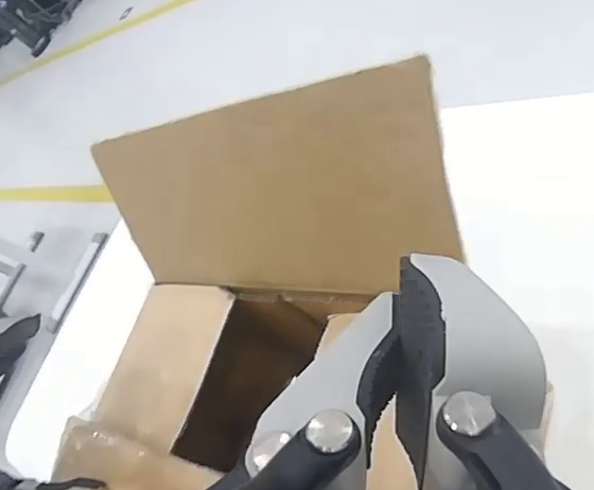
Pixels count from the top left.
[request] i need the depth for the point at (194,275)
[reply] approximately 0.41 m
[request] What is the depth value of the point at (63,346)?
[reply] approximately 0.90 m
[request] Which one is more in the foreground, the point at (201,356) or the point at (166,283)?
[reply] the point at (201,356)
[request] what is distance of the point at (419,364) to the camera
[reply] approximately 0.10 m
[request] Let me check the distance from the point at (166,283) to the point at (201,356).
[reply] approximately 0.10 m
[request] Can you tell how far the point at (129,112) is from the camera?
[reply] approximately 3.09 m
